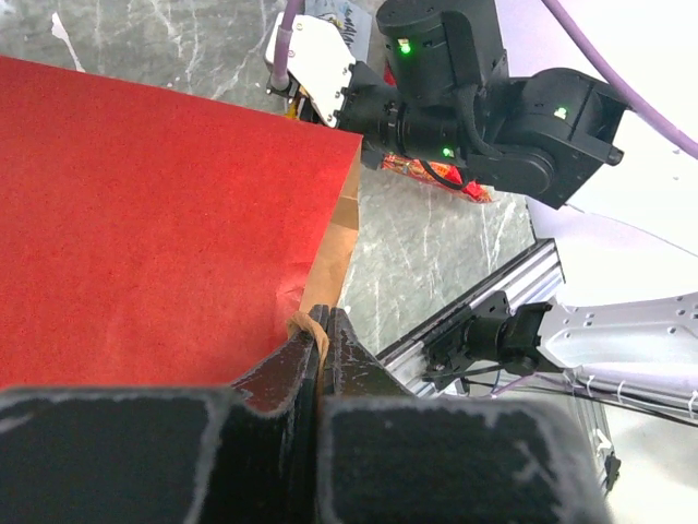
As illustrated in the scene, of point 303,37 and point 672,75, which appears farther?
point 672,75

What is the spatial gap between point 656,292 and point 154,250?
2.619ft

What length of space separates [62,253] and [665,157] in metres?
0.325

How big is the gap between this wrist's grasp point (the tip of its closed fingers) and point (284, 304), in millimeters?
26

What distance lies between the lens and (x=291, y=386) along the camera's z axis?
81 mm

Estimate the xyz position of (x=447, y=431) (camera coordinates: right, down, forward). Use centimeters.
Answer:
(0.8, 1.3, 3.3)

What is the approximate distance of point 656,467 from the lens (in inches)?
35.22

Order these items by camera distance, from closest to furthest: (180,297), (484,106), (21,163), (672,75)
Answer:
(180,297)
(21,163)
(484,106)
(672,75)

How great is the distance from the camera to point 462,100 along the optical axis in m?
0.276

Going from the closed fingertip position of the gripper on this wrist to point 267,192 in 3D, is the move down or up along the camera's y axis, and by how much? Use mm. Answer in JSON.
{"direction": "up", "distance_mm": 49}

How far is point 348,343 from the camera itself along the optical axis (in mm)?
107

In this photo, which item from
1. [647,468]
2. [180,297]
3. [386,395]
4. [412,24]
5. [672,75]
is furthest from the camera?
[647,468]

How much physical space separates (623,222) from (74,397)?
336mm

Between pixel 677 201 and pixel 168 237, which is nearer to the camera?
pixel 168 237

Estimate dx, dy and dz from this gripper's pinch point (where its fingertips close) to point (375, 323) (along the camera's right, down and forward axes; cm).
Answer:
(3.4, 5.6, 39.5)

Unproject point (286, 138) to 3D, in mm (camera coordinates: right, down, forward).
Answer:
(-27, -57, 191)

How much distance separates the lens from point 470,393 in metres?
0.653

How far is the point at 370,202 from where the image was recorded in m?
0.545

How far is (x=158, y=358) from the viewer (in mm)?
152

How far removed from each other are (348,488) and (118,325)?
0.151 metres

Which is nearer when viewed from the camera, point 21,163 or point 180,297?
point 180,297

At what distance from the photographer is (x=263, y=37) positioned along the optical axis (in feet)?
1.520

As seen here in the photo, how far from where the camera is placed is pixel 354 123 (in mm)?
356

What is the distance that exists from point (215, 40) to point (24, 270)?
35.4cm

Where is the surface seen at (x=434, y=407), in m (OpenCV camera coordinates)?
(0.007, 0.011, 0.034)

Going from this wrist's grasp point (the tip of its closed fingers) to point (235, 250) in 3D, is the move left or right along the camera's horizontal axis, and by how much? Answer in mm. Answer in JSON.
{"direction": "left", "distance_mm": 45}

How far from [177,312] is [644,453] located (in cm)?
109.0
